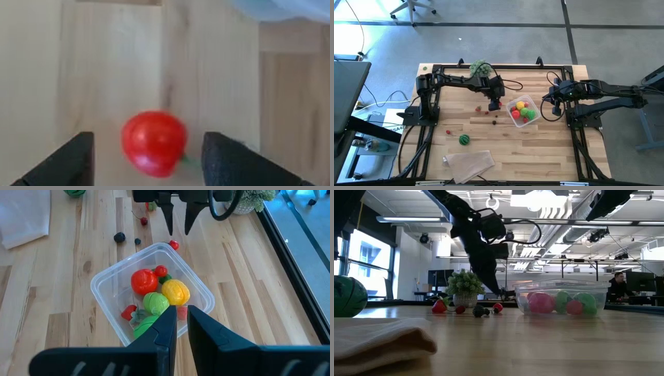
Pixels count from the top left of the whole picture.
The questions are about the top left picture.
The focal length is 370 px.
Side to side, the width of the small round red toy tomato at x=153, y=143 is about 2.4 cm.
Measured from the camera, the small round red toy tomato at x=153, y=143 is 13.4 cm away.
